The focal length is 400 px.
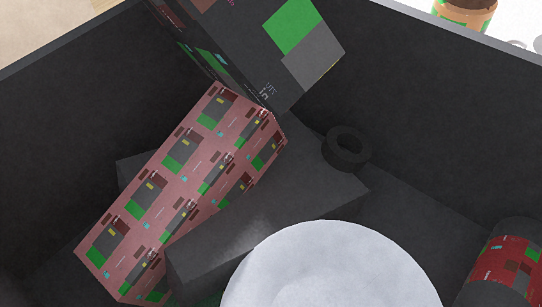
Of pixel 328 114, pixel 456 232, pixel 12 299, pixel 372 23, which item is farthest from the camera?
pixel 328 114

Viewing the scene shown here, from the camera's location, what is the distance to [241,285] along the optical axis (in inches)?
14.02

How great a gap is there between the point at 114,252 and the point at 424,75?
1.078ft

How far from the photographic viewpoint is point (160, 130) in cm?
49.5

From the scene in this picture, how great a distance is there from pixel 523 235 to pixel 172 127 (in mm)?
403

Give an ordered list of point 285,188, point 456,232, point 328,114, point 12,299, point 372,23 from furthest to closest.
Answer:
1. point 328,114
2. point 456,232
3. point 285,188
4. point 372,23
5. point 12,299

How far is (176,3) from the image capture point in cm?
24.1

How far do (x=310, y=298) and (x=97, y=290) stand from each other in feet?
0.775

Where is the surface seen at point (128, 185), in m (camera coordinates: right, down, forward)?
(-0.136, 0.031, 0.381)

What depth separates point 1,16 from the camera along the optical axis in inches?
58.03

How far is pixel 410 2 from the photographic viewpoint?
0.752m

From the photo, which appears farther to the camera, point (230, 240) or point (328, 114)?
point (328, 114)

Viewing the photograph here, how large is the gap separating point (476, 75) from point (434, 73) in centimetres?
3.8

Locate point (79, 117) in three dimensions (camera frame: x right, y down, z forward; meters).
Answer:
(-0.187, -0.035, 0.392)

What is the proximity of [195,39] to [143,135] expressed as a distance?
0.210 metres

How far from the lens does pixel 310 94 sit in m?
0.515

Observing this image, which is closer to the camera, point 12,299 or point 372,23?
point 12,299

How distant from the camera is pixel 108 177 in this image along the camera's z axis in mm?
466

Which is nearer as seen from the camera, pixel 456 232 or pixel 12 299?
pixel 12 299

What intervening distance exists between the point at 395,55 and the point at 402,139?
108 millimetres

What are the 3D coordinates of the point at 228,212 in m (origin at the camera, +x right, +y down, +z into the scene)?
(-0.041, 0.056, 0.388)

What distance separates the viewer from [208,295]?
37.3 centimetres

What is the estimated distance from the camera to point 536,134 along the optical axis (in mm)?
347
